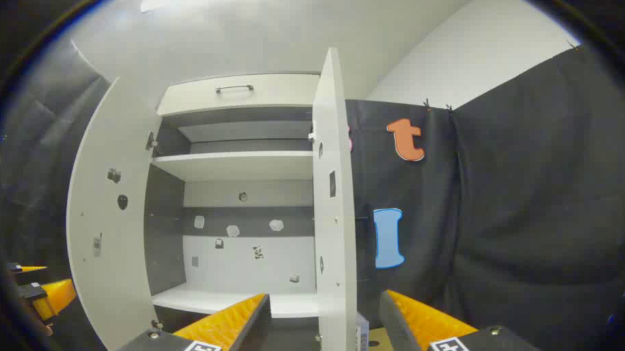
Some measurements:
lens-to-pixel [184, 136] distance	0.741 m.
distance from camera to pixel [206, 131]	0.738 m.
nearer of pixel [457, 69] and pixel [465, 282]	Pixel [465, 282].
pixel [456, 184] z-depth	1.017 m.
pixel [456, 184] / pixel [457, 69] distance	0.974 m.
